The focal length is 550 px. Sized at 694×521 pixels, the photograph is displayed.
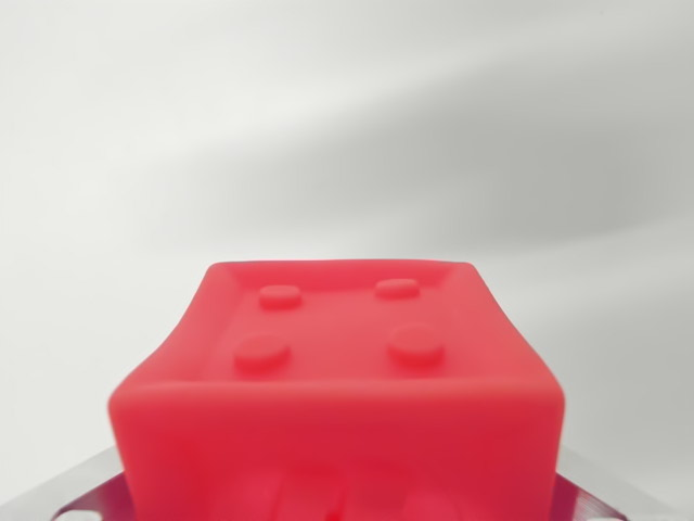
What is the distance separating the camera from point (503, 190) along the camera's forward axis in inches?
9.47

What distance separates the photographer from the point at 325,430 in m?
0.068

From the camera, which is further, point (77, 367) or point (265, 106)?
point (77, 367)

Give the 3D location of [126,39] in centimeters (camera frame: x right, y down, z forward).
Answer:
(-9.3, -9.1, 22.6)

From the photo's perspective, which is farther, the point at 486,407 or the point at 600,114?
the point at 600,114

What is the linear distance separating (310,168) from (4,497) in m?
0.239

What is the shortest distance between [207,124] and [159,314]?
0.301ft

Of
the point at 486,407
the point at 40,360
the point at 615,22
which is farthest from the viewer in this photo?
the point at 40,360

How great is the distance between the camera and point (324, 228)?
0.809 ft

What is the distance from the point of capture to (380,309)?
90mm

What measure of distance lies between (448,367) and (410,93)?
7.04 inches

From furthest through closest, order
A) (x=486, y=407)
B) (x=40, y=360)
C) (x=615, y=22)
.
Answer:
(x=40, y=360) → (x=615, y=22) → (x=486, y=407)

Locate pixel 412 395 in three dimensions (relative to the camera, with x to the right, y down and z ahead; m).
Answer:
(0.007, 0.016, 0.067)

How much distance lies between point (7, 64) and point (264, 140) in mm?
110

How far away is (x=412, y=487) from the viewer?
7.2cm

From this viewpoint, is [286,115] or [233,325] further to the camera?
[286,115]

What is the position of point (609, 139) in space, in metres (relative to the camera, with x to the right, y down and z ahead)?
(0.108, -0.052, 0.234)

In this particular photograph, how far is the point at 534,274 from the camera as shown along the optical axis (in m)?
0.251

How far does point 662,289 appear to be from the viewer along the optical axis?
0.252 m

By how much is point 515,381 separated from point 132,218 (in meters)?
0.217

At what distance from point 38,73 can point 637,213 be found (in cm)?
26.2

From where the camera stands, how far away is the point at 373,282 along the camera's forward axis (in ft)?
0.328

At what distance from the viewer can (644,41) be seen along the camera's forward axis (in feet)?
0.730
